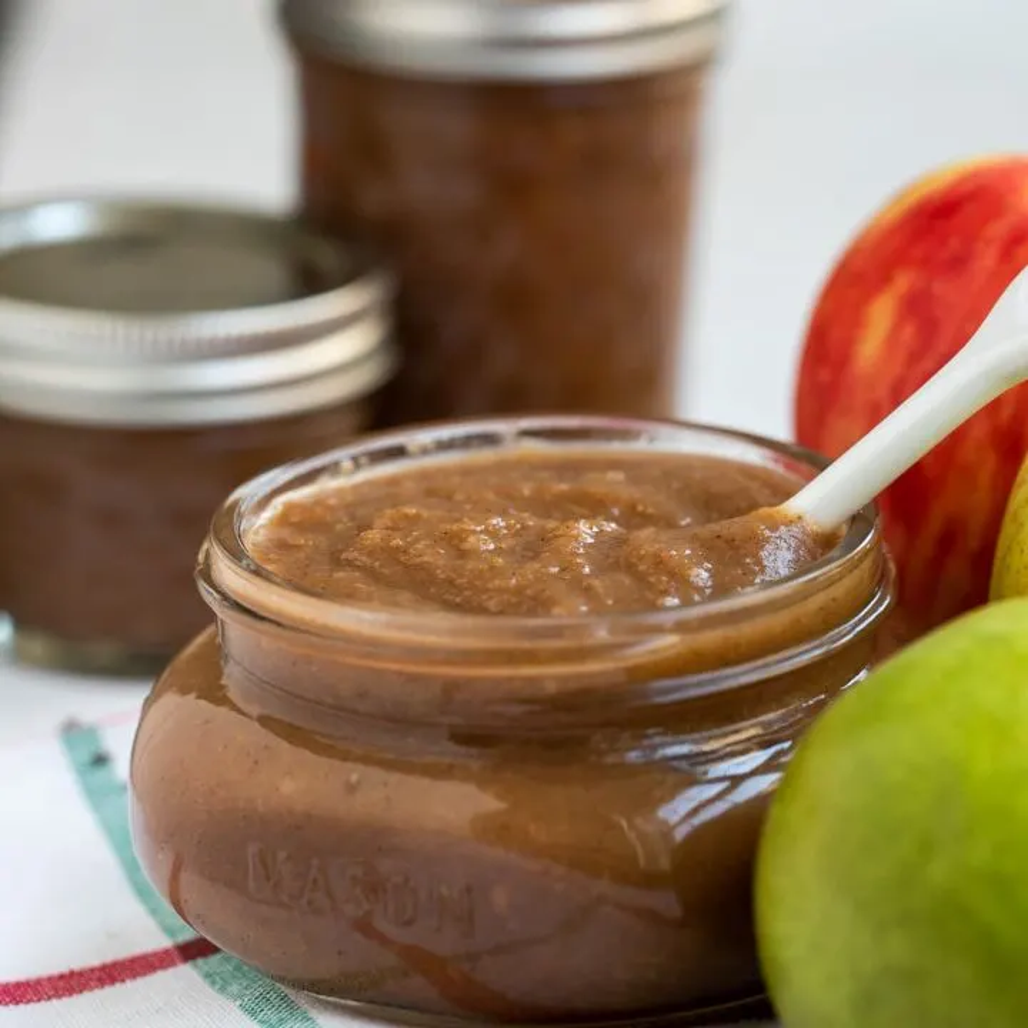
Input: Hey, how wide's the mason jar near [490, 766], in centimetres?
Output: 8.7
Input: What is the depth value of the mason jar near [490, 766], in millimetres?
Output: 360
